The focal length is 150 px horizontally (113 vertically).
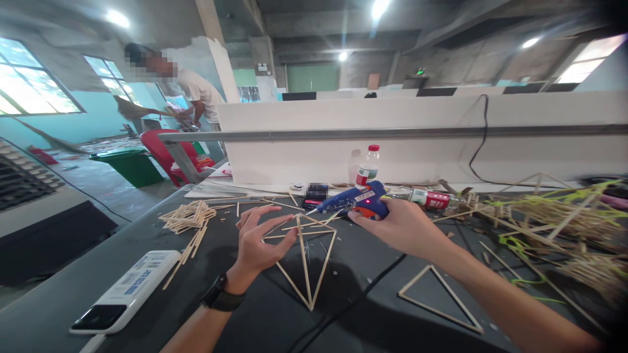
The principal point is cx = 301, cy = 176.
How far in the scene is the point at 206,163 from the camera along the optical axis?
65.54 inches

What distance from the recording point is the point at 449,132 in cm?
56.0

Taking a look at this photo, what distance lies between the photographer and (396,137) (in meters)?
0.571

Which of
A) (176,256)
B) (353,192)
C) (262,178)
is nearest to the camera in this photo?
(353,192)

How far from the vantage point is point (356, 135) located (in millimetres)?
586

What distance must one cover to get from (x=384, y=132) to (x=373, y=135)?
0.144 feet

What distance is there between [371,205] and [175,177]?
213.2 centimetres

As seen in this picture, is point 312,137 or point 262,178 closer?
point 312,137

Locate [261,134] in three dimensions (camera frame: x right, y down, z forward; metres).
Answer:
(-0.139, -0.196, 0.539)

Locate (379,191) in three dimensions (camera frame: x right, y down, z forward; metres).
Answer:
(0.114, 0.030, 0.225)

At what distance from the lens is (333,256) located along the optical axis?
346mm

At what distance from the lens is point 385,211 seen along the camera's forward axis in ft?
0.748

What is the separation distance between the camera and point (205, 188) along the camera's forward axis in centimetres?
63.1

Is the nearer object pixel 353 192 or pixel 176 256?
pixel 353 192

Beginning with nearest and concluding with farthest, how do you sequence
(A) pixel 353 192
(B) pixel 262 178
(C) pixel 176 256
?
(A) pixel 353 192, (C) pixel 176 256, (B) pixel 262 178

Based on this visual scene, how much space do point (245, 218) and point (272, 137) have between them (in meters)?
0.384

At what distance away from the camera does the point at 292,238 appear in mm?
259

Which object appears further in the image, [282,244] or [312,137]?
[312,137]

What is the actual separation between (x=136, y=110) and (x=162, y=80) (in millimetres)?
8166

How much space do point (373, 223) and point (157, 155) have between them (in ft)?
6.539

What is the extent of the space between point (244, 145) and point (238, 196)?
260mm

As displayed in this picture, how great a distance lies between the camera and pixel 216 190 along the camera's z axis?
621 millimetres

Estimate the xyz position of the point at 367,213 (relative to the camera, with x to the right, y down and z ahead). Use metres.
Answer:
(0.103, 0.077, 0.238)
